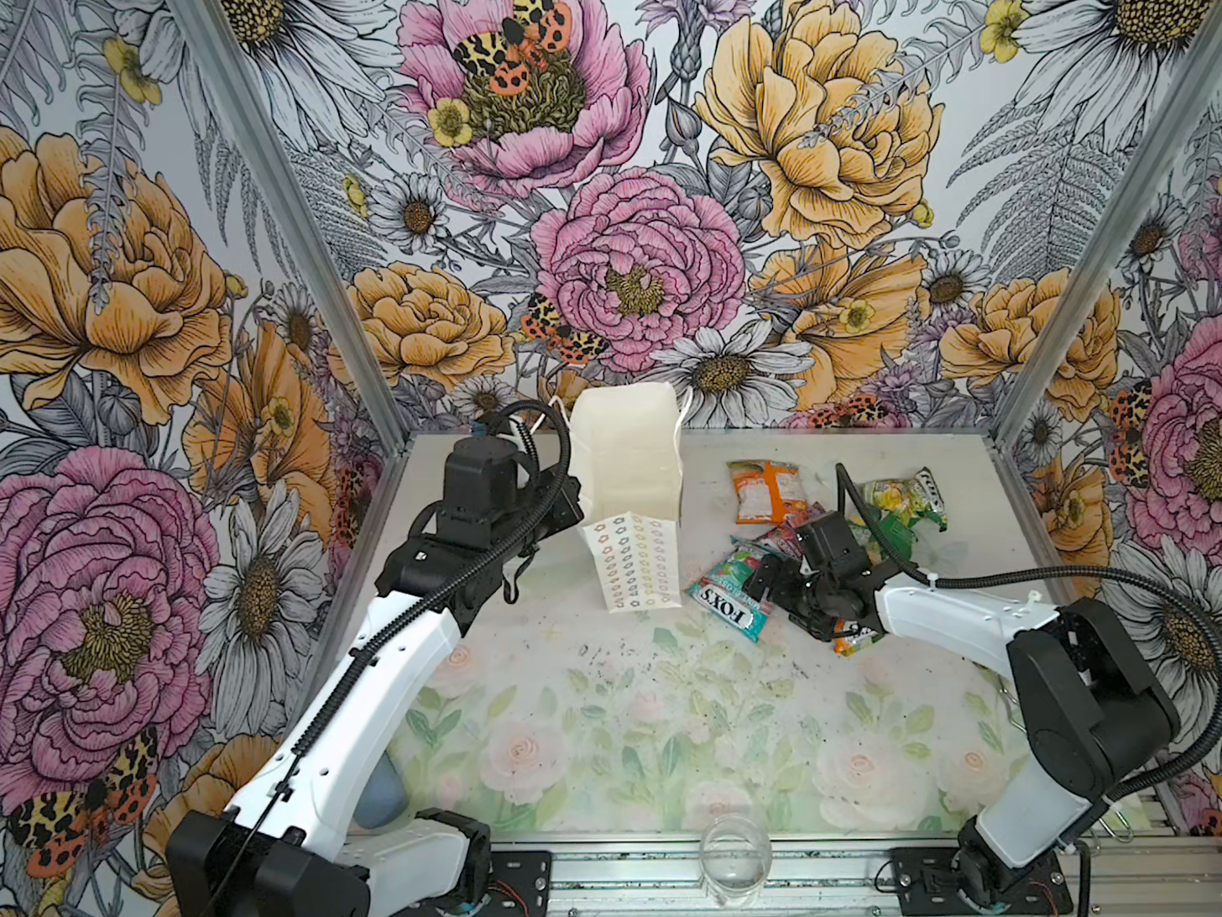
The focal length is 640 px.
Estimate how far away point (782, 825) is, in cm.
80.2
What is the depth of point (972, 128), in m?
0.87
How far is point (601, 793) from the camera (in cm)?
82.3
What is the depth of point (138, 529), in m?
0.67
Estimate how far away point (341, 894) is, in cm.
41.7
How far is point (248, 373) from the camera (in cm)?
84.7
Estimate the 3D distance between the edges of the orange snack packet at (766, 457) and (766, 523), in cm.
13.1
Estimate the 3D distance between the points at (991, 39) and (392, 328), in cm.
96.9
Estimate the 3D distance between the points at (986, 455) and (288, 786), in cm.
120.3
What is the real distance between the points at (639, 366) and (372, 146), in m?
0.51
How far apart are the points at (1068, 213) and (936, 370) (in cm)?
31.5
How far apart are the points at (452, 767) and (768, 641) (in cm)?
47.2
